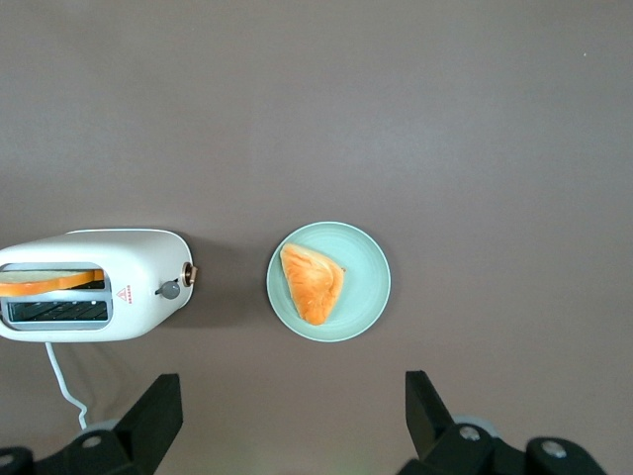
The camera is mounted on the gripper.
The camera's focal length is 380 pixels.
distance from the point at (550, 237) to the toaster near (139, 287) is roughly 62.2 cm
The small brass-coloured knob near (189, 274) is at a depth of 59.6 cm.
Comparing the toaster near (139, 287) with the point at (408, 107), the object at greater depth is the point at (408, 107).
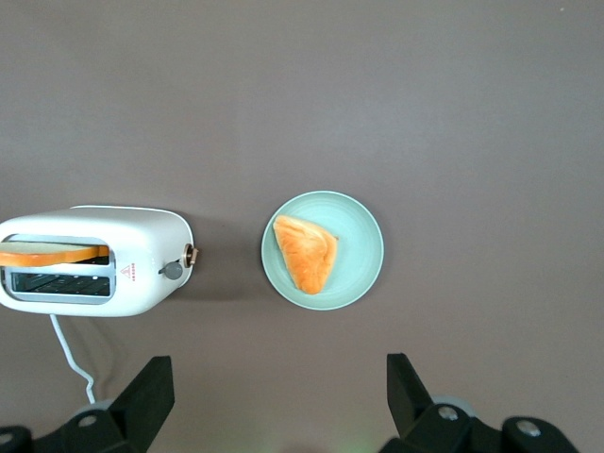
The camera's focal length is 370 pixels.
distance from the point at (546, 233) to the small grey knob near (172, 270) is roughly 59.9 cm
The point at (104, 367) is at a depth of 64.7 cm.
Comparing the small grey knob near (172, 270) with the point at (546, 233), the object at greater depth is the point at (546, 233).
